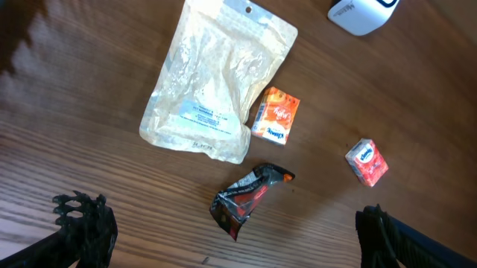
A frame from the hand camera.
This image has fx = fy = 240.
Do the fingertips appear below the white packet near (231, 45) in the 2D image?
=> Yes.
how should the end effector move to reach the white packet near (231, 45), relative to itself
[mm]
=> 11 millimetres left, 37 millimetres up, 270 millimetres forward.
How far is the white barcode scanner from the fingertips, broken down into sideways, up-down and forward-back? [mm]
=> 195 millimetres right, 75 millimetres up, 363 millimetres forward.
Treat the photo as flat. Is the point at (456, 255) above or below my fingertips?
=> Below.
